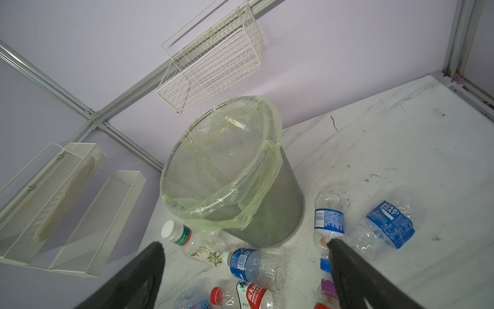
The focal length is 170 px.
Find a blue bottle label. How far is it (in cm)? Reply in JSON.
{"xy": [388, 218], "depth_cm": 31.4}
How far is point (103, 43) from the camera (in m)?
0.527
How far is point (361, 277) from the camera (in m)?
0.067
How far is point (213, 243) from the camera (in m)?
0.470
